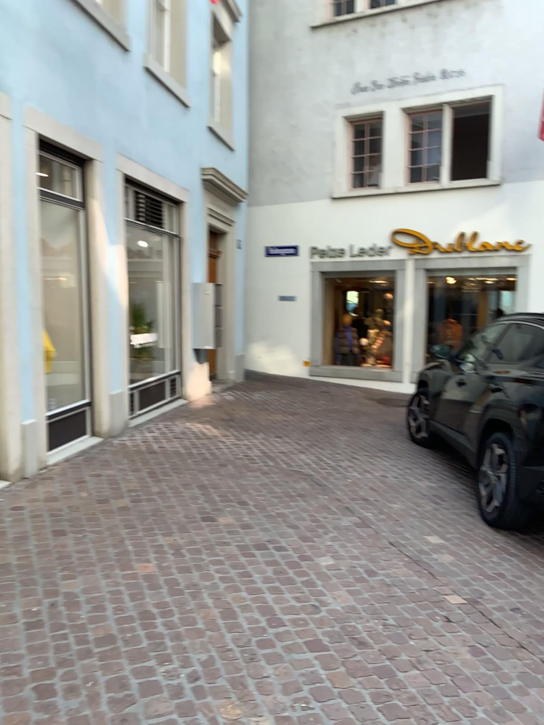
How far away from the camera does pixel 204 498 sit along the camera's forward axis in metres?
4.39

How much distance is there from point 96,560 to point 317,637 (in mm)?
1277

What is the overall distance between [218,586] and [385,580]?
3.08ft

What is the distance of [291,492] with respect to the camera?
15.5ft

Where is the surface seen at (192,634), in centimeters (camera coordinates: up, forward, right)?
(-119, 262, -35)

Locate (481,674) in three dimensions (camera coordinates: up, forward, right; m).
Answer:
(-1.32, 2.54, 0.88)

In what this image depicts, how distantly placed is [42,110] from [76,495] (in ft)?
9.60

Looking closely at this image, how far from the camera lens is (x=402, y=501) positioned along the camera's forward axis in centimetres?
474

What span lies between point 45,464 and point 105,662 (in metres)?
2.72

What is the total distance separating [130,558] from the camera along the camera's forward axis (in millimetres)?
3295

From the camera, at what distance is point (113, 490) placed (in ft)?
14.4

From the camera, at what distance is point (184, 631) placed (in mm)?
2629

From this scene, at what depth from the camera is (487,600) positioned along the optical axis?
127 inches

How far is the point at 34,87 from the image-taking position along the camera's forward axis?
15.0 ft

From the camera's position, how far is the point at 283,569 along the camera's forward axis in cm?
334

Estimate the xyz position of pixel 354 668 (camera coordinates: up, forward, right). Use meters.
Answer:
(-1.27, 2.48, 0.33)
